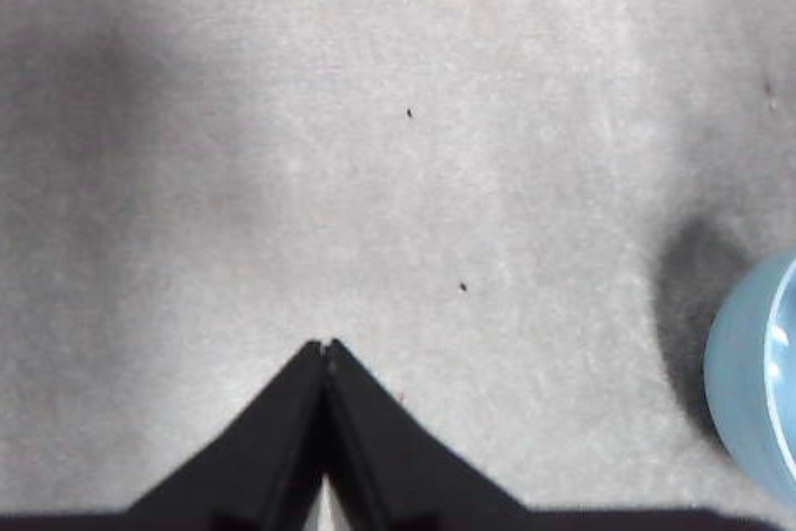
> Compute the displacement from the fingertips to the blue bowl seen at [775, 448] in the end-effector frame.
15.4 cm right, then 9.7 cm down, then 11.1 cm forward
